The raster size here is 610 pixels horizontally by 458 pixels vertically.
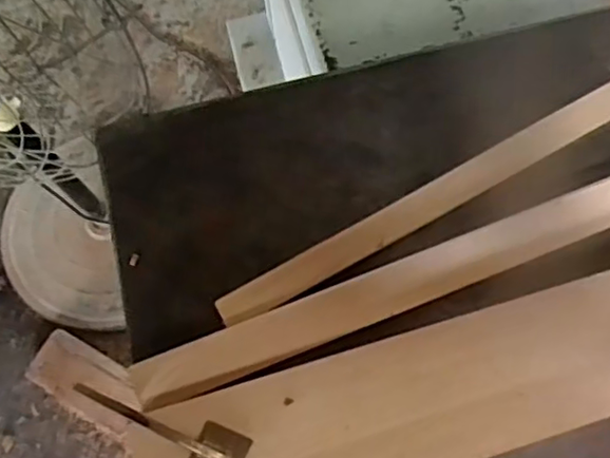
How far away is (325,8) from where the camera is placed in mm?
790

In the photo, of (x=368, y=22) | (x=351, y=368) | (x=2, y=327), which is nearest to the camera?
(x=351, y=368)

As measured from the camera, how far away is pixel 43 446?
4.304ft

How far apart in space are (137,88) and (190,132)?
1127 mm

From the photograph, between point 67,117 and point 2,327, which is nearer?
point 2,327

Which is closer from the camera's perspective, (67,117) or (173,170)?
(173,170)

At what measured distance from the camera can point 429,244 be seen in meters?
0.44

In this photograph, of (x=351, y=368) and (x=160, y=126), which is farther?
(x=160, y=126)

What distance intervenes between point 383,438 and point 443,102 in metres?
0.24

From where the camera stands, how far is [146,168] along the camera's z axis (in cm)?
46.6

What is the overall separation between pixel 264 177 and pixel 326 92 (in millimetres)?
77

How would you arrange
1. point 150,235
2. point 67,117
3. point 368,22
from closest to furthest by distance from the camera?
point 150,235, point 368,22, point 67,117

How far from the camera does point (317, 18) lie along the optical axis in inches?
31.20

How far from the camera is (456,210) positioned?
447 mm

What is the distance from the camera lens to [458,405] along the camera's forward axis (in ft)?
1.26

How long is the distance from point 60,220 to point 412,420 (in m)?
1.15

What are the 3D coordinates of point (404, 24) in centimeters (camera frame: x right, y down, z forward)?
(12.0, -24.6, 77.9)

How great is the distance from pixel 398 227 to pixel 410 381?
0.334 ft

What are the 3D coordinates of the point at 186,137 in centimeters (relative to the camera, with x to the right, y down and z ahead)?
(-8.5, -6.5, 47.3)

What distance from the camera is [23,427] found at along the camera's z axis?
133.4 centimetres

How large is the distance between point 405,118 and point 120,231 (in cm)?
21.7

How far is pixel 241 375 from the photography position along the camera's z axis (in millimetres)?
404

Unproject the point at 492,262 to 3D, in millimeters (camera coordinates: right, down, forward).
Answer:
(122, 22, 422)
